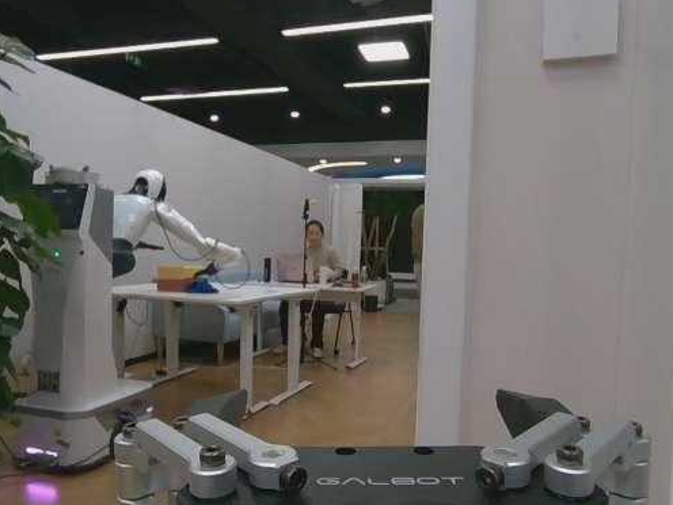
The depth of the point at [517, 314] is 0.71 m.
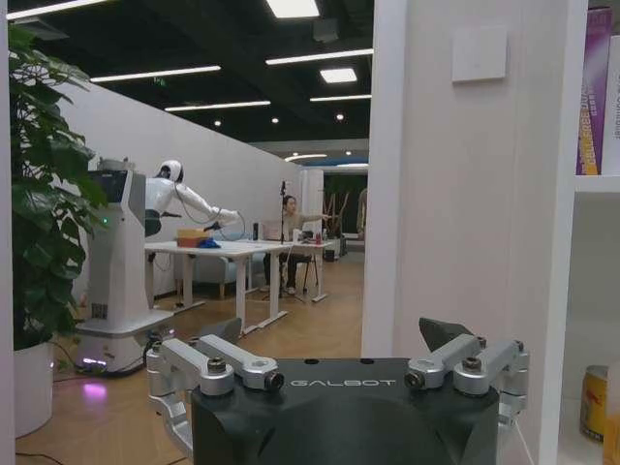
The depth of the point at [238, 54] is 6.01 m.
